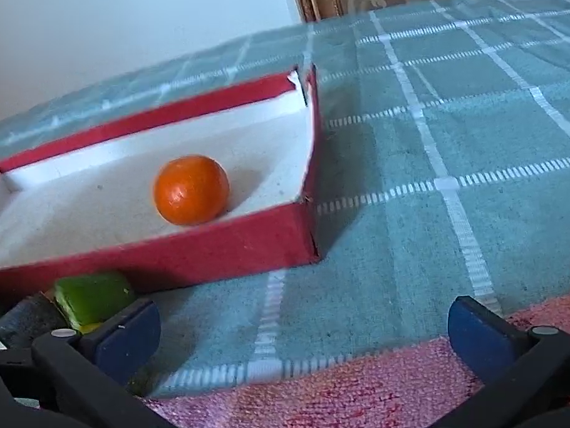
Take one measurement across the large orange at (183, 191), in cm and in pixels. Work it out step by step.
Actual span ≈ 4.3 cm
Endpoints: (154, 199), (228, 181)
Span in pixels = √((228 − 154)² + (199 − 181)²) = 76 px
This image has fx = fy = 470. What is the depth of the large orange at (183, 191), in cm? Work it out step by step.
Distance from the camera = focal length × actual span ÷ span in pixels = 470 × 4.3 ÷ 76 = 26.6 cm
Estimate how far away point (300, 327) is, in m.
0.179
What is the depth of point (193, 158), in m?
0.257
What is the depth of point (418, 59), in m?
0.411
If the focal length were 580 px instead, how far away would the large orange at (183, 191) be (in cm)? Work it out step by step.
Distance from the camera = focal length × actual span ÷ span in pixels = 580 × 4.3 ÷ 76 = 32.8 cm
